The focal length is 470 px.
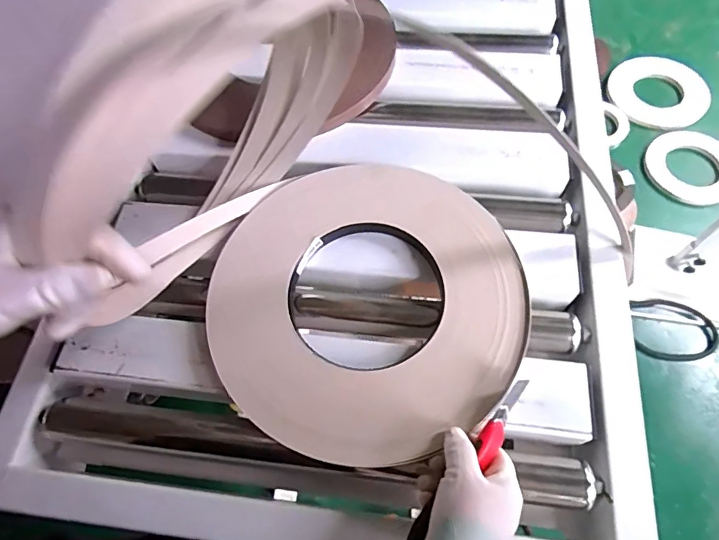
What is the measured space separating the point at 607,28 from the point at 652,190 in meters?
0.786

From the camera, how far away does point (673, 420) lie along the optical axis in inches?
53.10

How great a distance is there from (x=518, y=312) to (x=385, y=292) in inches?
6.31

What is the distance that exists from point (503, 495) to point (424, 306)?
0.749 ft

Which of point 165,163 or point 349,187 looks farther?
point 165,163

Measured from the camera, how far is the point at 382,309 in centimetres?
58.5

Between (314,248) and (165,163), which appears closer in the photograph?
(314,248)

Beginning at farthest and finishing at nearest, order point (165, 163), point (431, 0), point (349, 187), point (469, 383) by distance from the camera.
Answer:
1. point (431, 0)
2. point (165, 163)
3. point (349, 187)
4. point (469, 383)

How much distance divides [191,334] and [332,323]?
168mm

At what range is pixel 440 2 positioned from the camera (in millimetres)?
795

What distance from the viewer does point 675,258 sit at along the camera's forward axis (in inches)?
57.35

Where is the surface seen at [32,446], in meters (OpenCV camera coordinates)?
(-0.381, 0.206, 0.551)

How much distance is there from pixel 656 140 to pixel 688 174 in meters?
0.175

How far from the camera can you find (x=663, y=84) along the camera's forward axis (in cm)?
181.1

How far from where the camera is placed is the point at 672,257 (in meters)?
1.474

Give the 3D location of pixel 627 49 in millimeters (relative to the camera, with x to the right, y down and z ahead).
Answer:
(1085, -892, 1909)

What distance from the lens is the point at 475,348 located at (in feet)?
1.654

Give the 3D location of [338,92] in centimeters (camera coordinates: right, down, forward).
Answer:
(-2.5, -20.7, 55.1)

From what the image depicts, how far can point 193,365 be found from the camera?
0.544 m

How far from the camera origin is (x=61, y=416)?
0.543 metres

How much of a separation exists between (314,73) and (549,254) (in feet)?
1.170

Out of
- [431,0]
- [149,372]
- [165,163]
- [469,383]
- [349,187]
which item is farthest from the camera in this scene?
[431,0]
